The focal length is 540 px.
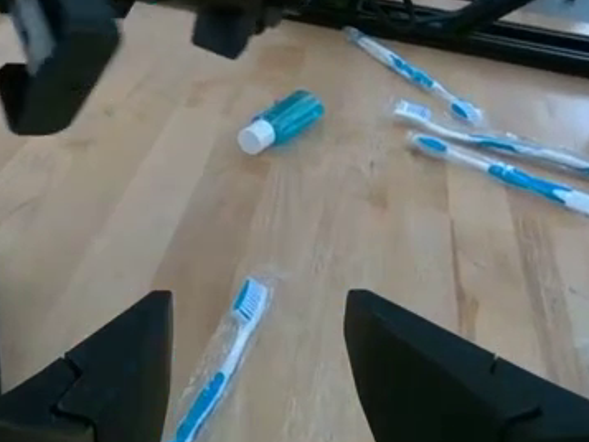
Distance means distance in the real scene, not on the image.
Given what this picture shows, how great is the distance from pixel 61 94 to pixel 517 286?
0.323 meters

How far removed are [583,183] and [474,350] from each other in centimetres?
45.7

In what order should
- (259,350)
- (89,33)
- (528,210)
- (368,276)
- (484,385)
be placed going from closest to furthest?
(484,385) → (89,33) → (259,350) → (368,276) → (528,210)

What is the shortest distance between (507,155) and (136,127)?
12.62 inches

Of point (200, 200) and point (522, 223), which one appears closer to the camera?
point (200, 200)

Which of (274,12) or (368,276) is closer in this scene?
(274,12)

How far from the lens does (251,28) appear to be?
0.905 ft

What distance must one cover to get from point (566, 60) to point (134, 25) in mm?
478

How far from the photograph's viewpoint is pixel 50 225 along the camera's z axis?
337 mm

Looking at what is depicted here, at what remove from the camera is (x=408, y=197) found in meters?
0.429

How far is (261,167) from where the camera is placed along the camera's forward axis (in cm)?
42.3

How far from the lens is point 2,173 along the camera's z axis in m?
0.363

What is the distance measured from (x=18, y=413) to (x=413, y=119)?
489 millimetres

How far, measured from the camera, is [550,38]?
2.184 ft

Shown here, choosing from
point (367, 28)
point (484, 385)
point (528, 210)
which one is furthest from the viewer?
point (367, 28)

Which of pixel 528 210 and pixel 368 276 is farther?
pixel 528 210

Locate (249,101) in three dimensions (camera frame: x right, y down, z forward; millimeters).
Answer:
(-43, -111, 493)

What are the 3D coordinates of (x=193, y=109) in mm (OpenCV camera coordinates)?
(-90, -99, 466)

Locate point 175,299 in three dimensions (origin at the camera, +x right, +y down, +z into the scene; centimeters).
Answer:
(-7.2, 4.7, 31.5)

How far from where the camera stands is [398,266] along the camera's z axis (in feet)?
1.221

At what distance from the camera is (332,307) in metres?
0.334

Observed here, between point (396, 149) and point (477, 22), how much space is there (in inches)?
9.82

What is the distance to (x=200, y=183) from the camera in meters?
0.396
